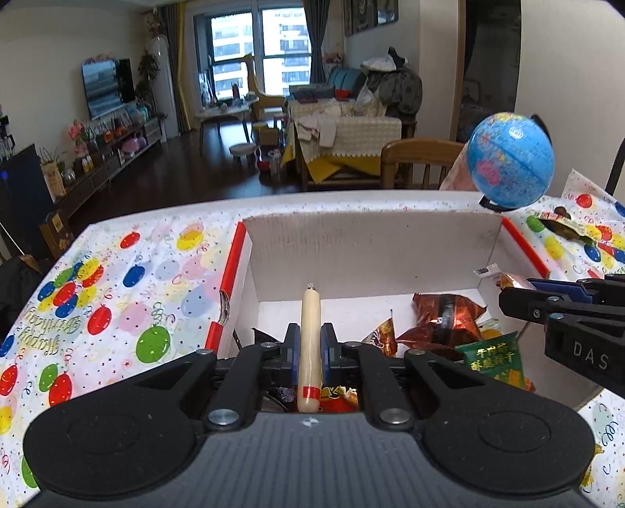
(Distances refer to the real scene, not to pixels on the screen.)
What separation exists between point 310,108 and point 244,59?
2702 millimetres

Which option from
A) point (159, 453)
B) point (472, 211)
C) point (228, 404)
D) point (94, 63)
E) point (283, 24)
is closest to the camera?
point (159, 453)

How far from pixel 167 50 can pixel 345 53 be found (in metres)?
2.69

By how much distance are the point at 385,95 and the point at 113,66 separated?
3.40 meters

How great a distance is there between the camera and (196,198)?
222.6cm

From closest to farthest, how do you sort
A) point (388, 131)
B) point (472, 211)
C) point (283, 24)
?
point (472, 211) → point (388, 131) → point (283, 24)

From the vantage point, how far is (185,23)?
3129mm

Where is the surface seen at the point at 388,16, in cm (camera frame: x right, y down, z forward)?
(68.2, -208.4, 178.9)

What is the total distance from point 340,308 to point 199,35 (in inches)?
202.55

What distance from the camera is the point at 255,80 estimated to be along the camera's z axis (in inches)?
152.51

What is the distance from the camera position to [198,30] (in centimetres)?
335.3

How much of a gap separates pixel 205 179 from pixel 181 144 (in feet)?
5.20

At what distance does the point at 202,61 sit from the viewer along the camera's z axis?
372.9 cm

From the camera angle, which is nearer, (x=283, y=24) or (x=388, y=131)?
(x=388, y=131)

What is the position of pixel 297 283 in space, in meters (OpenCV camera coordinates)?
(-0.012, 0.025, 0.316)

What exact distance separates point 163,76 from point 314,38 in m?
2.36

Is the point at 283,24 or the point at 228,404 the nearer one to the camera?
the point at 228,404

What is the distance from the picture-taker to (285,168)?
221.7cm

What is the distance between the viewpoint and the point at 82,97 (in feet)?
7.02

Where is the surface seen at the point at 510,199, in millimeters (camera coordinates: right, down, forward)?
(272, -82, 320)

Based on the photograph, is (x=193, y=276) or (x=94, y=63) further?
(x=94, y=63)

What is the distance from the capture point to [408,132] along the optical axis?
1859 mm

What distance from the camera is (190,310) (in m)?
0.32
